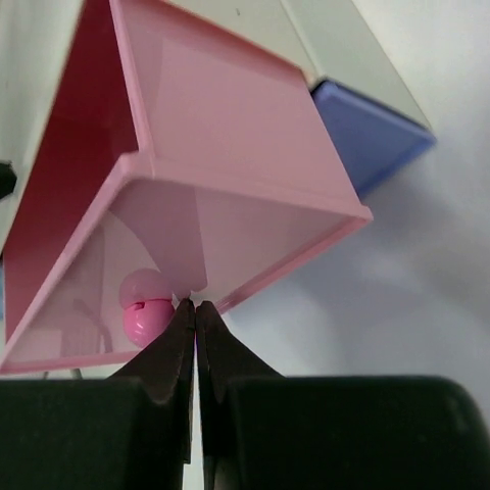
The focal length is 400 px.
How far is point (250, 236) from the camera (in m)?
0.108
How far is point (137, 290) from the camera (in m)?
0.126
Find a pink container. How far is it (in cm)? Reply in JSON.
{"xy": [188, 165], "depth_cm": 8.3}
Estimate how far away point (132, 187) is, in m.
0.078
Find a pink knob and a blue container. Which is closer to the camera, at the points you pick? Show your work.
Pink knob: pixel (147, 319), depth ≈ 13.5 cm
Blue container: pixel (376, 140), depth ≈ 16.4 cm
Comparison: 13.5 < 16.4
Closer: pink knob
